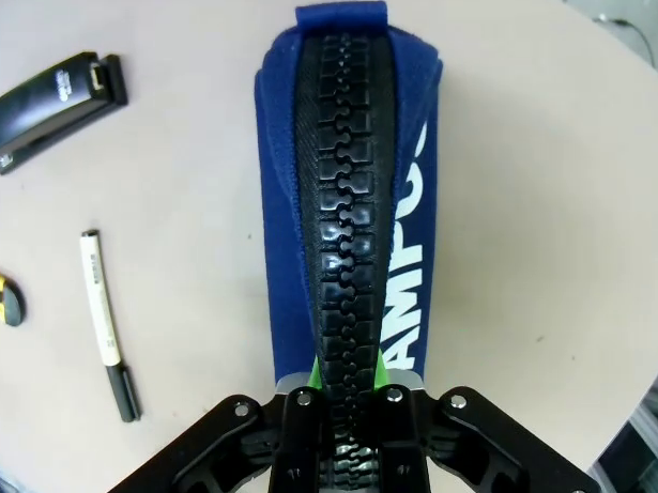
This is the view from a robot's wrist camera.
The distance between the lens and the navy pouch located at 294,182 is 96 mm.
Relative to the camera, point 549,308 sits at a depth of 195 mm.
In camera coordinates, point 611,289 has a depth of 189 mm.
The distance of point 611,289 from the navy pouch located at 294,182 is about 204 mm.
